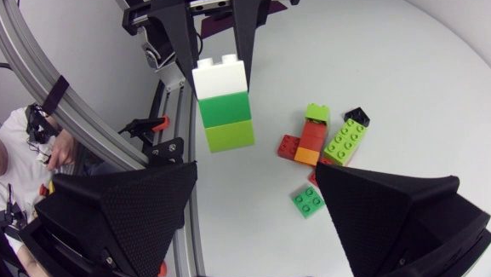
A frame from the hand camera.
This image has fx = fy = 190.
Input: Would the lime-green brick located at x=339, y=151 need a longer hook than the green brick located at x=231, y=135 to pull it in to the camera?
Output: yes
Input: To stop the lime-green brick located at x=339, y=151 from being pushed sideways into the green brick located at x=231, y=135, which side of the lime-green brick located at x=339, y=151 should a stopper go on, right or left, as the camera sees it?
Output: left
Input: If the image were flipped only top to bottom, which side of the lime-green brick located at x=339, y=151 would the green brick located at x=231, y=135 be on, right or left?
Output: left
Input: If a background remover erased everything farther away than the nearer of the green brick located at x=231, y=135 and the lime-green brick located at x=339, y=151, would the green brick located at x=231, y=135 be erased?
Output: no
